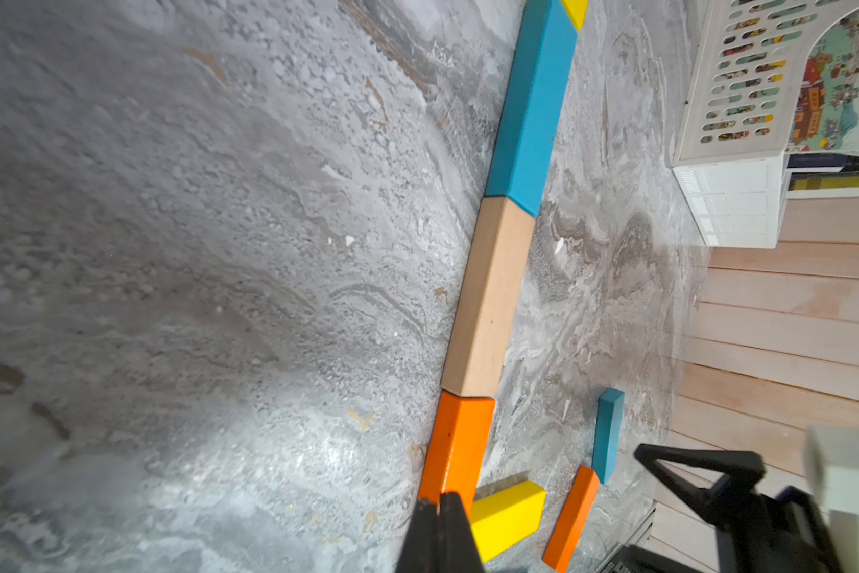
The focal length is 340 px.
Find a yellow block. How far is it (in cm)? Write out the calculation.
Pixel: (506, 516)
Edges: (499, 492), (519, 540)
Span in pixels = sqrt((519 - 499)**2 + (540 - 492)**2) = 52 px
Physical span ~ 3.5 cm
Depth = focal length * physical span / span in pixels = 340 * 3.5 / 52 = 22.9 cm
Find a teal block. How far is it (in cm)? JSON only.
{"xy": [547, 35], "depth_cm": 16.0}
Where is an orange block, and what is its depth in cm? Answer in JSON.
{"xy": [561, 548], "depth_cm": 30.6}
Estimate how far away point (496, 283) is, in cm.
16.5
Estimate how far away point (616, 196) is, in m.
0.284
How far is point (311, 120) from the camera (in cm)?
10.7
